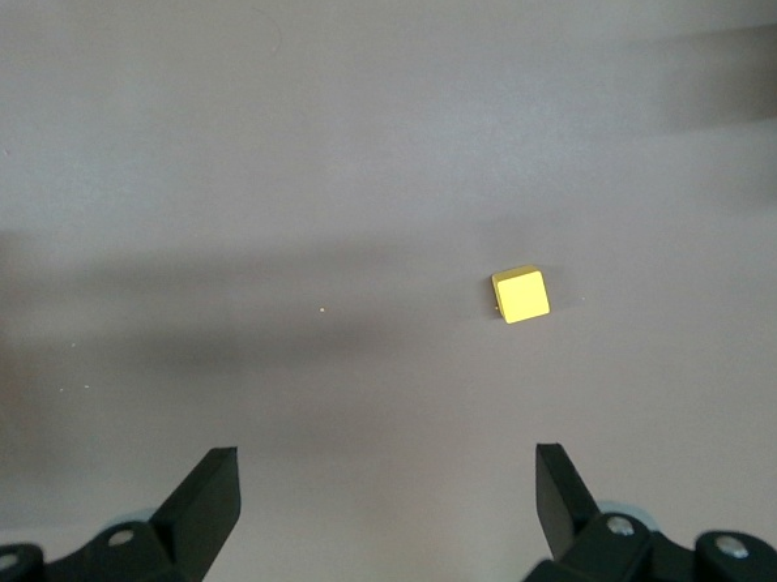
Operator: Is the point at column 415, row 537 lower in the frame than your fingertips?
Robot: Yes.
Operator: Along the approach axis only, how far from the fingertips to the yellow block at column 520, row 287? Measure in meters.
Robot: 0.390 m in the pointing direction.
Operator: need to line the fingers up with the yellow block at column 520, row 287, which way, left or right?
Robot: Easy: right.
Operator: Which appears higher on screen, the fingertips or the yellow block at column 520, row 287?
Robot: In the picture, the yellow block at column 520, row 287 appears higher than the fingertips.
